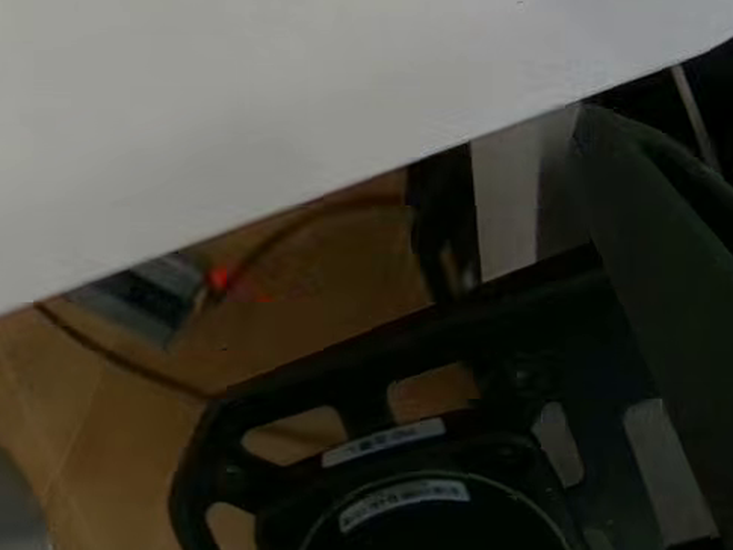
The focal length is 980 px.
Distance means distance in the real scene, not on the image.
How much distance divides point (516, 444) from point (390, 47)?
132 millimetres

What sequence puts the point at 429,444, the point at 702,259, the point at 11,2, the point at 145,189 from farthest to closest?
1. the point at 429,444
2. the point at 145,189
3. the point at 11,2
4. the point at 702,259

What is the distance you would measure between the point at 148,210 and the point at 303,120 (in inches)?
2.19

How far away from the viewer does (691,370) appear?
11.0 cm

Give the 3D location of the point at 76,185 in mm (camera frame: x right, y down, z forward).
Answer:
(-90, -28, 294)

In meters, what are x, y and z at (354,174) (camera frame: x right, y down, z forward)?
(-0.004, -0.031, 0.301)

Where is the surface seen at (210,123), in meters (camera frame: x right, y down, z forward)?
(-0.047, -0.046, 0.291)

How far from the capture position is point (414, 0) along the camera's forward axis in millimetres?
285

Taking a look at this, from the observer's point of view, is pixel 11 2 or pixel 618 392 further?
pixel 618 392

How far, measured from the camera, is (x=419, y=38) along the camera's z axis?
28.9 cm

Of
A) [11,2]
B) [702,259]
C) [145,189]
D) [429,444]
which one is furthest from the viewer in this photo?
[429,444]

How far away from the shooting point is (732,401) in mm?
104

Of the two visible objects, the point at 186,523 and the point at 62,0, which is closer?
the point at 62,0

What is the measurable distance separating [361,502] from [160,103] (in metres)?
0.14

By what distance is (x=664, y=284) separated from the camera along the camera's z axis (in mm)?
115

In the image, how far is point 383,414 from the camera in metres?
0.34

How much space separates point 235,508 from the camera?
35.7 centimetres

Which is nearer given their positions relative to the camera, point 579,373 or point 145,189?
point 145,189

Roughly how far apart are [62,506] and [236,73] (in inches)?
28.94

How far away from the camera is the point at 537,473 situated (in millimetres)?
331

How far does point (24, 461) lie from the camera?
0.90 m

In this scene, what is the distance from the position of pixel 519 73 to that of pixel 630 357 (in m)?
0.10

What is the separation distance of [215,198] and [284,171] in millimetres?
23
